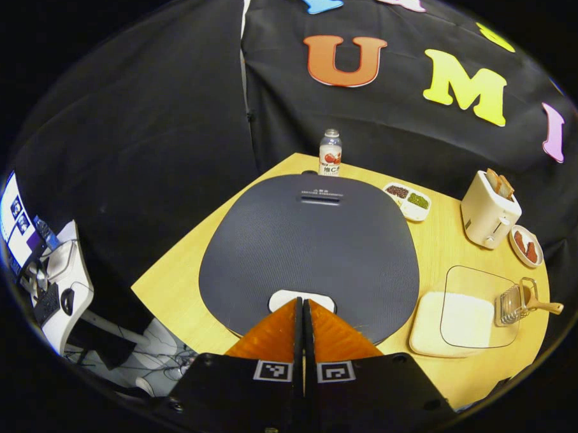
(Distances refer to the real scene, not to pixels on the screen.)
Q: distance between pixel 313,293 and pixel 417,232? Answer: 0.370 m.
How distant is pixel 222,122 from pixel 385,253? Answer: 0.875 m.
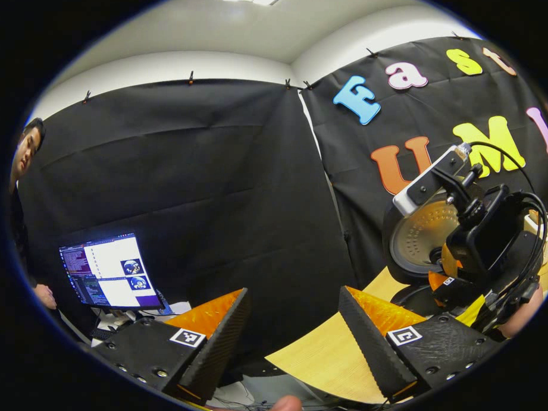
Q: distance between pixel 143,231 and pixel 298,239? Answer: 0.737 m.
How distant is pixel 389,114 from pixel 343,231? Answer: 0.816 m.
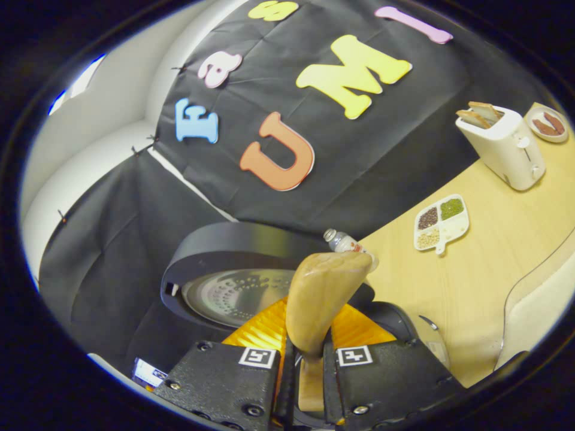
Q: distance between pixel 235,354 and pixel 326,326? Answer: 0.047 m.
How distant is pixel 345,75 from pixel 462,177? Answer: 0.550 m.
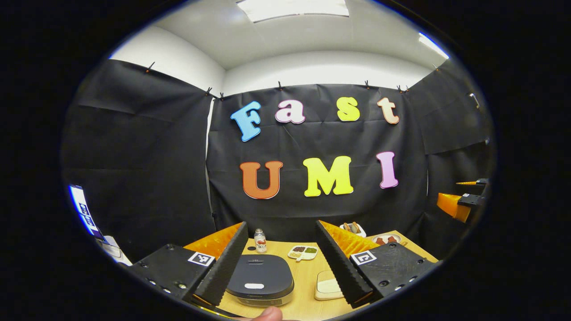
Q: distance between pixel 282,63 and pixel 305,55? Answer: 0.335 m.
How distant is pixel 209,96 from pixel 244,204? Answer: 1.076 m.
